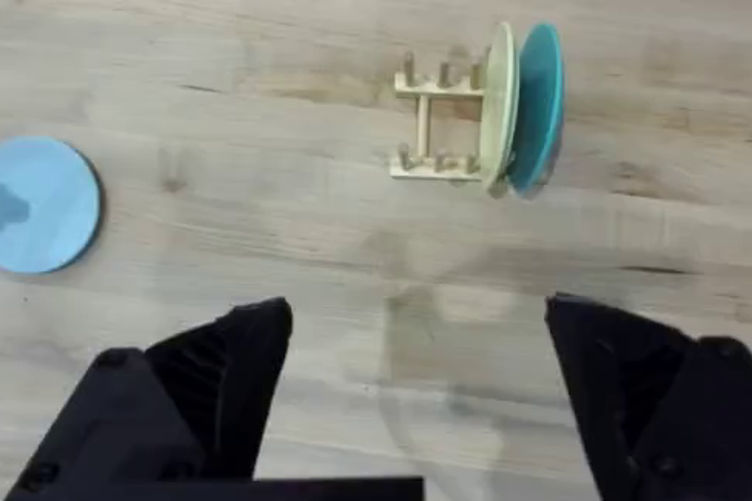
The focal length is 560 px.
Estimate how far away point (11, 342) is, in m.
0.474
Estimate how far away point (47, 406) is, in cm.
47.1
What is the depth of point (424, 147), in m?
0.457
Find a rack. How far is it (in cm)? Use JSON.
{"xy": [438, 121], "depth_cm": 46.5}
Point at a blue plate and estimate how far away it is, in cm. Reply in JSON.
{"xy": [33, 204], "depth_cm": 47.1}
